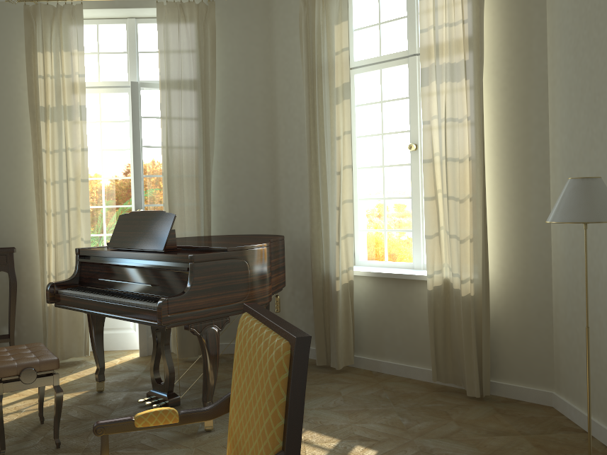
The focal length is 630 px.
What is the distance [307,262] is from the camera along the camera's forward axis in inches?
233

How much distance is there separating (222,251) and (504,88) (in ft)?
7.66

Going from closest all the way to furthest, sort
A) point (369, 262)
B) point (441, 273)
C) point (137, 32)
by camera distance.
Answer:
point (441, 273) → point (369, 262) → point (137, 32)

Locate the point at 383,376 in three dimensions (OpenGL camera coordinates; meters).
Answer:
(0.67, -1.24, -5.27)

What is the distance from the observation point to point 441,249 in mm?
4855

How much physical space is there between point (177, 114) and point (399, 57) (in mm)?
2118

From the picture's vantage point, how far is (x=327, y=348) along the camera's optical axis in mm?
5609

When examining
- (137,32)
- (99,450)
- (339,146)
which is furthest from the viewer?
(137,32)

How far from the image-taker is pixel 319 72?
5488 millimetres

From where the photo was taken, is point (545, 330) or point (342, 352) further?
point (342, 352)

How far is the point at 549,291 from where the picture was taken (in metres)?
4.40

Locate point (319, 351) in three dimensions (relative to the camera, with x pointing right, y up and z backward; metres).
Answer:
(0.14, -1.09, -5.55)

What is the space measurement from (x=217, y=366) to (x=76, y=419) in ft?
3.81

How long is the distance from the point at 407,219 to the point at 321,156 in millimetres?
941

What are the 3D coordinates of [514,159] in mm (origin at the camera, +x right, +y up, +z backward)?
(1511, 488, -4518)

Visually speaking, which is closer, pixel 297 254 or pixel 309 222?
pixel 309 222

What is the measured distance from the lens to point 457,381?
15.8ft

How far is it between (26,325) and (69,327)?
0.48 meters

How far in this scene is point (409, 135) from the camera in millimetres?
5468

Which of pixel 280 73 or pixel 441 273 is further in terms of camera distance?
pixel 280 73

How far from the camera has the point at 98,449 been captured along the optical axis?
3.82 m

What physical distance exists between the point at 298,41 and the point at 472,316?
9.83 feet

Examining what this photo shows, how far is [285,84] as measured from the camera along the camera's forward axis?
5.99 m
